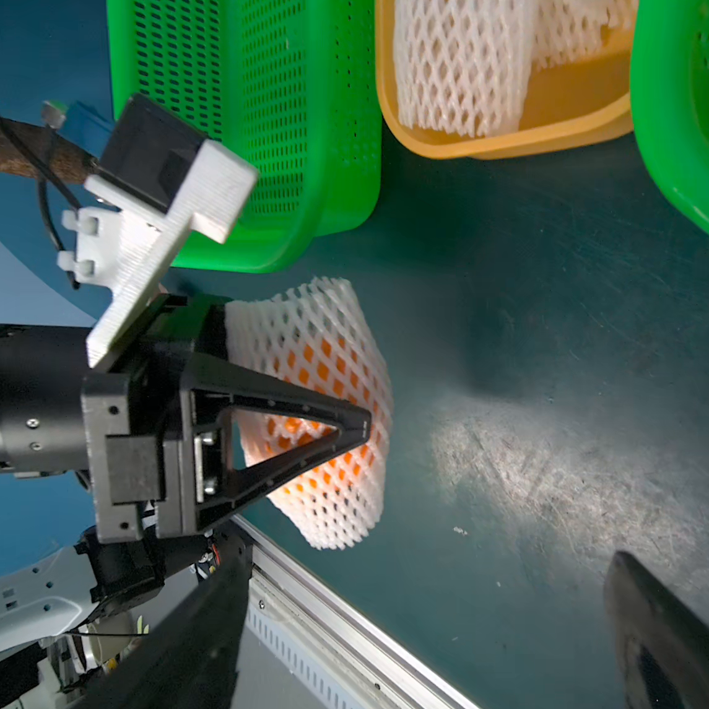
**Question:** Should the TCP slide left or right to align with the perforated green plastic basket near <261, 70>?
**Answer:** left

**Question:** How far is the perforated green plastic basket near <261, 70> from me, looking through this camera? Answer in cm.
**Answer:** 39.2

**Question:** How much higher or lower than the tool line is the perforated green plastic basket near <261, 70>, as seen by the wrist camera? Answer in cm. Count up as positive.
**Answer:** 13.2

